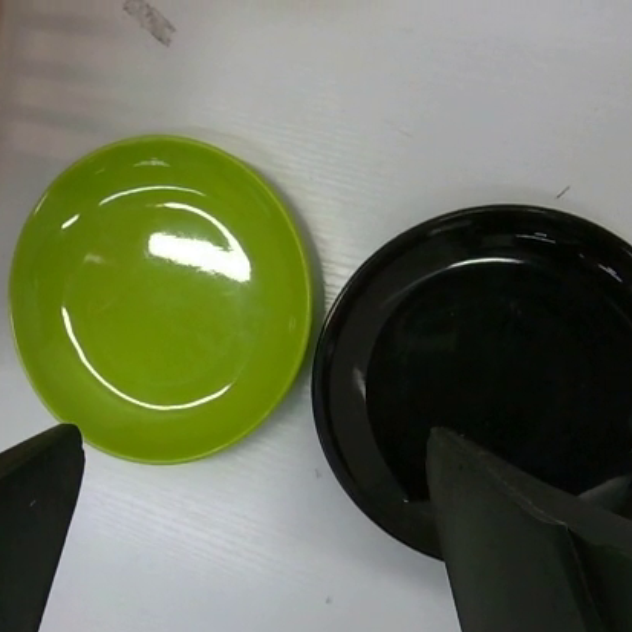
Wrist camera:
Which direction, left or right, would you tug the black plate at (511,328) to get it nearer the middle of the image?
left
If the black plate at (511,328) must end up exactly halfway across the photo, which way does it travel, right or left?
left
